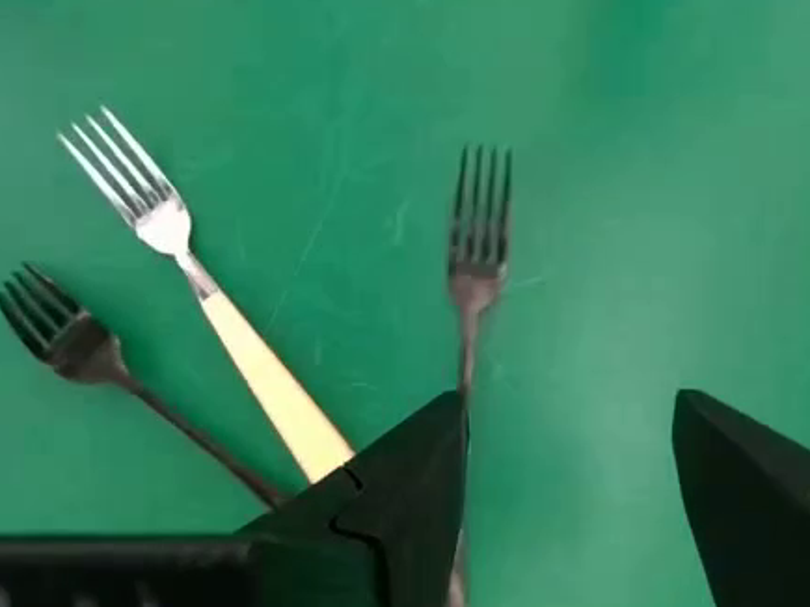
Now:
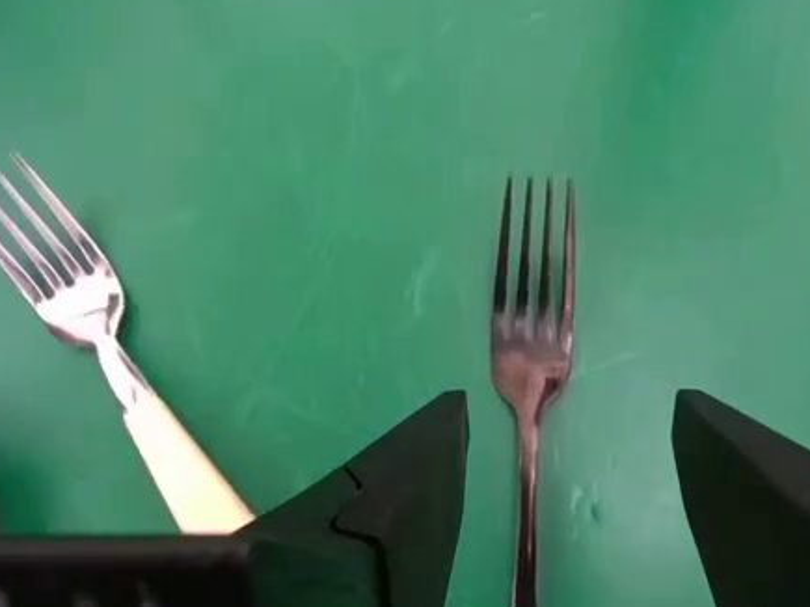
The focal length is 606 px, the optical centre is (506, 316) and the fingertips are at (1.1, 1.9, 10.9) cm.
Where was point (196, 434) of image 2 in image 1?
[251, 320]
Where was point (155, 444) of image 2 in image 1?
[225, 327]
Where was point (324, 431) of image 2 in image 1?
[335, 319]
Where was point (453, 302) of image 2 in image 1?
[424, 231]
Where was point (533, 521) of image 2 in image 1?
[467, 388]
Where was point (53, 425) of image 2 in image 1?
[153, 305]
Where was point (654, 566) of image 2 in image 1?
[560, 431]
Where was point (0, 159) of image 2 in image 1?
[92, 110]
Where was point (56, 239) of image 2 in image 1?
[140, 174]
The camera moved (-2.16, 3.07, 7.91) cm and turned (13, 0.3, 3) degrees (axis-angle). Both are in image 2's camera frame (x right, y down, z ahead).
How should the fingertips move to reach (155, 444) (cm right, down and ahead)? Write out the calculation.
Match in image 1: (225, 327)
Lens distortion: small
Without the rotation = (225, 327) rotated by (-13, -0.3, -3) degrees = (216, 483)
Parallax in x = 216 - 155 = 61 px
Pixels from centre = 216 - 506 = -290 px
Depth = (focal length × move right - pixels from centre × move ahead) / parallax = (606 × (-2.16) - (-290) × 7.91) / 61 = (-1308.96 - (-2293.9)) / 61 = 984.94 / 61 = 16.1 cm
Right of the camera = (x - centre x) × depth / focal length = (155 - 506) × 16.1 / 606 = -9.3 cm
Down from the camera = (y - centre y) × depth / focal length = (444 - 316) × 16.1 / 606 = 3.4 cm
From the fingertips = (right, down, depth) - fingertips = (-9.3, 3.4, 16.1) - (1.1, 1.9, 10.9) = (-10.4, 1.5, 5.2) cm
Between the fingers? no
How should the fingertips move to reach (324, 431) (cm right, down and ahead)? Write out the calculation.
Match in image 1: (335, 319)
Lens distortion: small
Without the rotation = (335, 319) rotated by (-13, -0.3, -3) degrees = (331, 469)
Parallax in y = 469 - 431 = 38 px
Pixels from centre = 469 - 316 = 153 px
Depth = (focal length × move down - pixels from centre × move ahead) / parallax = (606 × 3.07 - 153 × 7.91) / 38 = (1860.42 - 1210.23) / 38 = 650.19 / 38 = 17.1 cm
Right of the camera = (x - centre x) × depth / focal length = (324 - 506) × 17.1 / 606 = -5.1 cm
Down from the camera = (y - centre y) × depth / focal length = (431 - 316) × 17.1 / 606 = 3.2 cm
From the fingertips = (right, down, depth) - fingertips = (-5.1, 3.2, 17.1) - (1.1, 1.9, 10.9) = (-6.2, 1.3, 6.2) cm
Between the fingers? no
